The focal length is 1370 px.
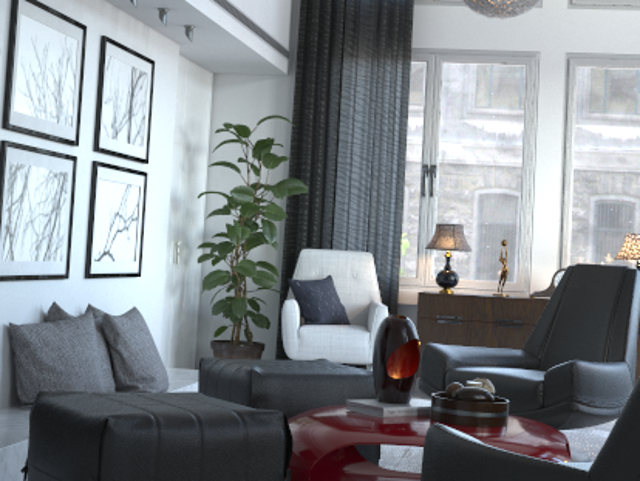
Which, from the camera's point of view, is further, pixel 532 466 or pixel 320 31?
pixel 320 31

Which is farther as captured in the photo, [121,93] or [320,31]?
[320,31]

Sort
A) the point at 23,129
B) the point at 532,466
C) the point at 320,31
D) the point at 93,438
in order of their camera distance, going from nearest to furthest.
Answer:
the point at 532,466, the point at 93,438, the point at 23,129, the point at 320,31

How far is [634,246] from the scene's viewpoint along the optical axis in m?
7.70

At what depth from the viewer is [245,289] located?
26.3 feet

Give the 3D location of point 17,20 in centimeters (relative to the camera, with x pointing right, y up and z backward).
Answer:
(-114, 83, -512)

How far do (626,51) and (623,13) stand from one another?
24 centimetres

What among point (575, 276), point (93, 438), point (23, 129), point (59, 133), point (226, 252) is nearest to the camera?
point (93, 438)

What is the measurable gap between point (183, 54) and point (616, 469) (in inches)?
221

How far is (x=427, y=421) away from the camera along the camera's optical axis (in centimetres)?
428

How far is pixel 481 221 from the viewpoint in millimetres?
8301

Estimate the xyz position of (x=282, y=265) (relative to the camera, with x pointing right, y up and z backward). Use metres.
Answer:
(-0.23, -0.15, -8.38)

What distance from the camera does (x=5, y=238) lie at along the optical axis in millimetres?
5160

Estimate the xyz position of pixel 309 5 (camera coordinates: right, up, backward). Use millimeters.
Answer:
(-62, 1452, -8383)

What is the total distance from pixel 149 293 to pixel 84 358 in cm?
169

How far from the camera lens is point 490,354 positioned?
595 centimetres

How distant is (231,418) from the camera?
3.66m

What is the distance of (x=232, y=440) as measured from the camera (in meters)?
3.63

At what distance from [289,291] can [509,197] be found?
56.8 inches

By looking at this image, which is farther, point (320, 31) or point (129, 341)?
point (320, 31)

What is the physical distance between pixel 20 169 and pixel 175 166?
2.61 m

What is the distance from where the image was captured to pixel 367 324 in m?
8.11

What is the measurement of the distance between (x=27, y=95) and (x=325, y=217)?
3.32m
